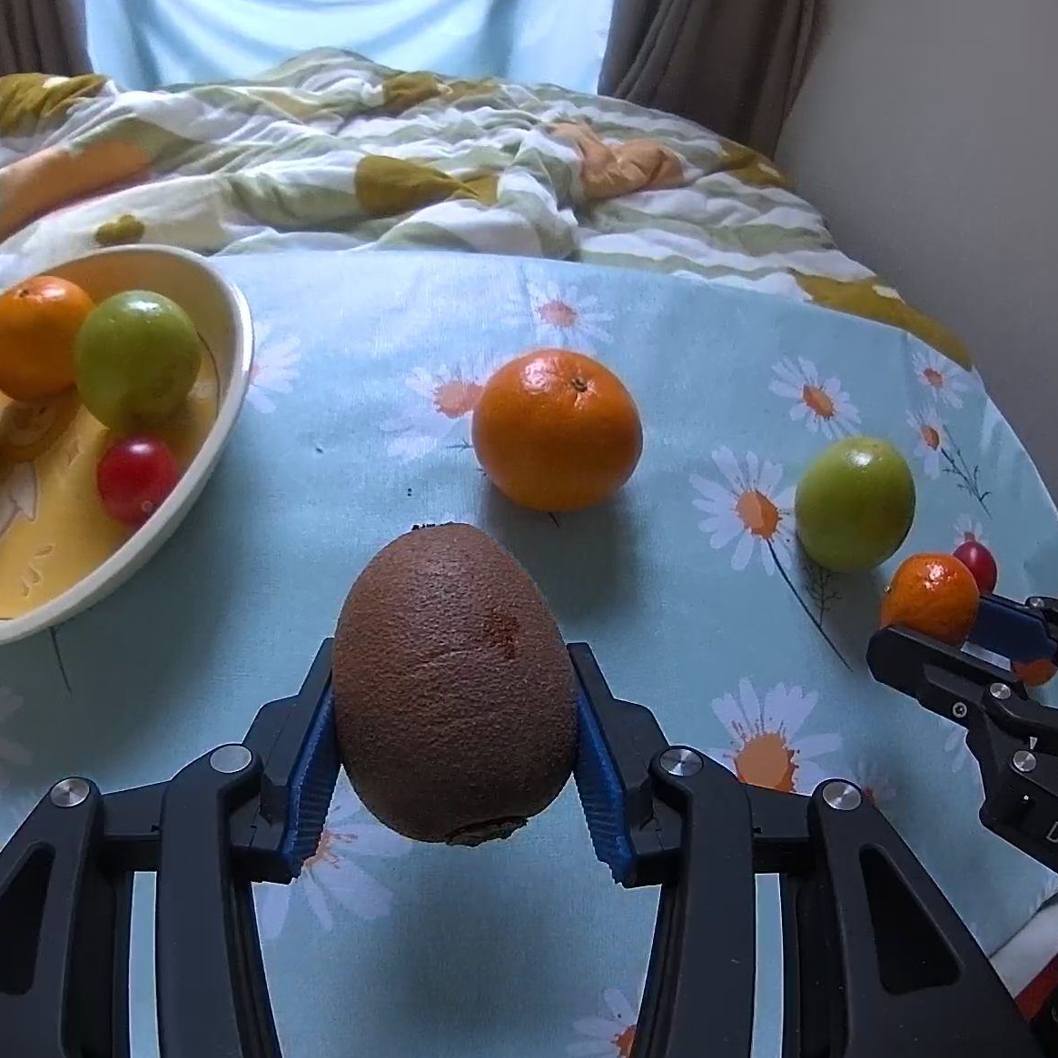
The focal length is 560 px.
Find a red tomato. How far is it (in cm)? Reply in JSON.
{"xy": [135, 470], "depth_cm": 15.9}
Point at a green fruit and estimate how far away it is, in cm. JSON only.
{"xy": [857, 491], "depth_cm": 16.7}
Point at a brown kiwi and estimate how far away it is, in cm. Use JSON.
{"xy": [453, 679], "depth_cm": 9.1}
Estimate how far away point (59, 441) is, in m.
0.19
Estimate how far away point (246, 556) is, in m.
0.18
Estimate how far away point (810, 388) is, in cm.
25.3
